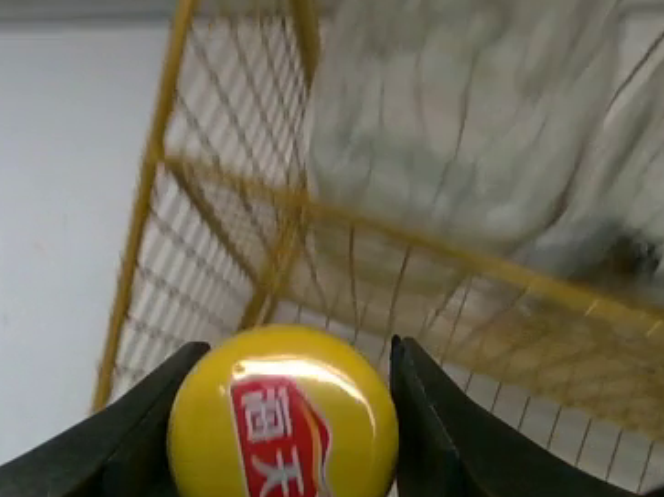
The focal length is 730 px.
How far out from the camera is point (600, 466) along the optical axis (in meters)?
0.325

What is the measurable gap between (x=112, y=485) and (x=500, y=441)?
0.047 meters

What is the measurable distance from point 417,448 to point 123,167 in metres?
0.304

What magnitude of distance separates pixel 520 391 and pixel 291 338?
24.7cm

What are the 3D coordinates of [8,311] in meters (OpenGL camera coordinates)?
(-0.161, -0.032, -0.358)

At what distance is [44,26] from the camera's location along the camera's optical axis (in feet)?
1.293

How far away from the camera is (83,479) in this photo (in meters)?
0.078

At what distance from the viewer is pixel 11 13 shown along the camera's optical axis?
1.304 ft

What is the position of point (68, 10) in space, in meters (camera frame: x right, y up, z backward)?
(-0.144, 0.131, -0.396)

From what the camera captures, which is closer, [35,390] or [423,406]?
[423,406]

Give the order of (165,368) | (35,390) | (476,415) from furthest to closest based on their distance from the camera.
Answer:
(35,390) > (165,368) > (476,415)

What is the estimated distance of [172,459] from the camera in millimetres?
102

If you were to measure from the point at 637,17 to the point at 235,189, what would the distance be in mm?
300

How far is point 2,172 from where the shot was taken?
0.375 metres

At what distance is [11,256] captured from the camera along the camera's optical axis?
364mm

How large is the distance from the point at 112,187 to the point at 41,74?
0.256ft

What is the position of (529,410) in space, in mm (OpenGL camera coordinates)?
(91, -75, -332)

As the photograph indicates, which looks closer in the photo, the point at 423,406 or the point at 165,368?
the point at 423,406

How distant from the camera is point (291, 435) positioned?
0.102 m

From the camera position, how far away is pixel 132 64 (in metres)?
0.385

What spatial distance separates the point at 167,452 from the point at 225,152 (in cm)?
28.0

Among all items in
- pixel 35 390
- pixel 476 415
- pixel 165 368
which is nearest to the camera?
pixel 476 415
